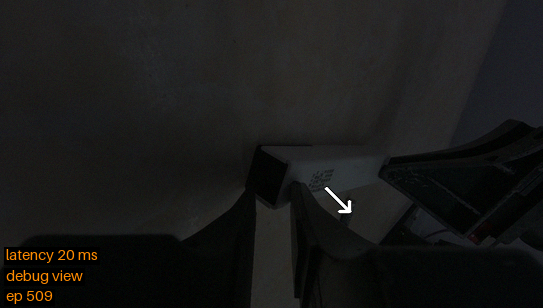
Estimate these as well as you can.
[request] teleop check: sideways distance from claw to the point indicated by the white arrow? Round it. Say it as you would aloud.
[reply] Right by three inches
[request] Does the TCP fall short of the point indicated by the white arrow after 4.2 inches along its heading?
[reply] No
